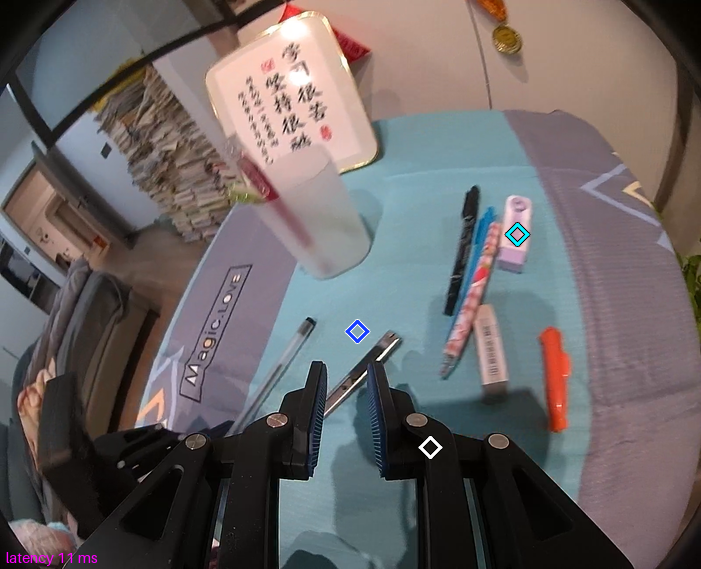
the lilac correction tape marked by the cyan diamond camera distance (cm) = 17.7
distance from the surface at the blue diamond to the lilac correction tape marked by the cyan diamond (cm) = 14.9
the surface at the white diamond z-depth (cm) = 6.5
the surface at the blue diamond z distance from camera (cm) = 20.4
